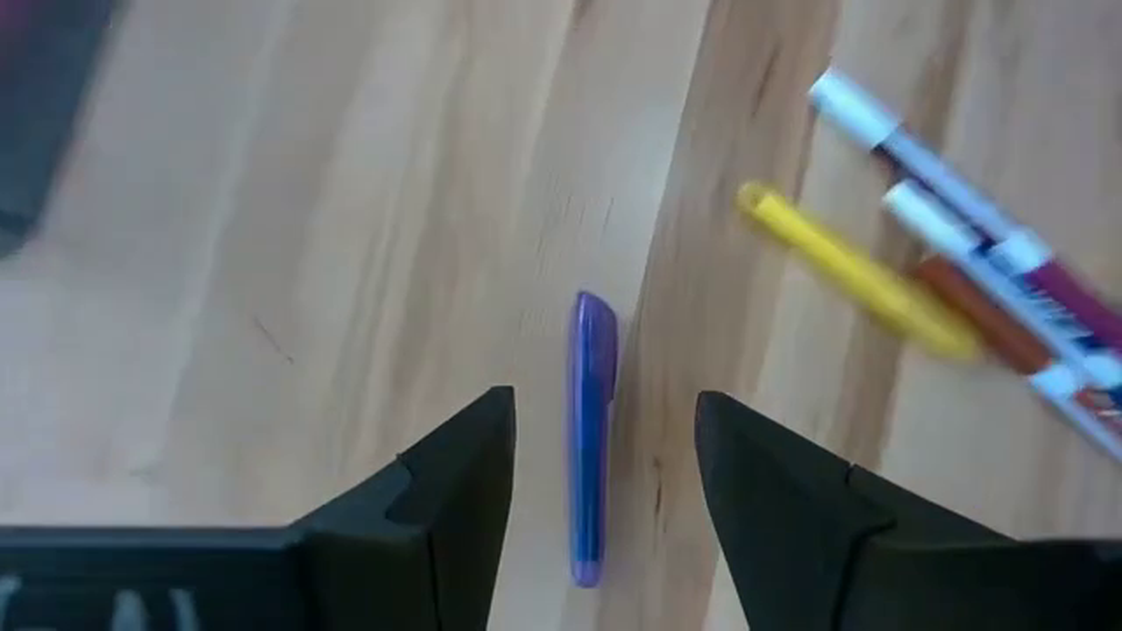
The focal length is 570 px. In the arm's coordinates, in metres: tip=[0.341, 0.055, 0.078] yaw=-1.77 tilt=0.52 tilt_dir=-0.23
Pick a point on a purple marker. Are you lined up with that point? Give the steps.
Purple marker: at (595, 421)
Where the gripper would land: (598, 419)
Gap right in the image: about -0.001 m
Gap up in the image: about 0.000 m
Image right, in the arm's axes = (cos(yaw), sin(yaw)) = (cos(-1.77), sin(-1.77)) = (-0.198, -0.980)
Image up, in the arm's axes = (-sin(yaw), cos(yaw)) = (0.980, -0.198)
Move = gap right * image right + gap up * image up = -0.001 * (-0.198, -0.980) + 0.000 * (0.980, -0.198) = (0.000, 0.001) m
Goal = tip + move = (0.341, 0.055) + (0.000, 0.001) = (0.341, 0.056) m
Distance to move = sqrt(0.000^2 + 0.001^2) = 0.001 m
Lined up (within 0.02 m)? 0.001 < 0.02, so yes
